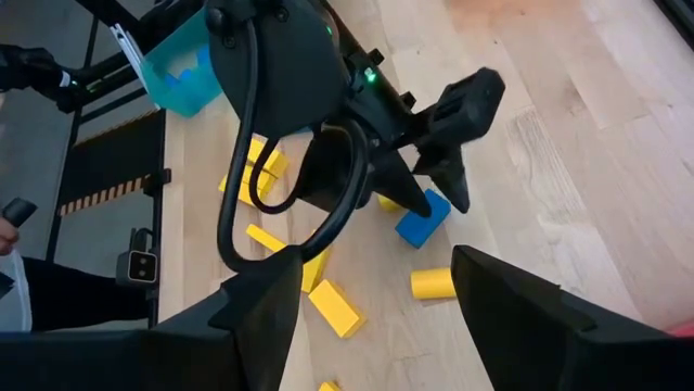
### If a robot asked for the item further left, in the camera's view, chose wrongly, which did it take, the short yellow block at 280,164 or the blue block at 415,228?
(A) the blue block
(B) the short yellow block
A

### If this image were spun half a turn, would the gripper appear left of the blue block at 415,228?
(A) yes
(B) no
B

### In a 180-degree rotated copy of this photo, is the gripper to the left of the short yellow block at 280,164?
(A) no
(B) yes
B

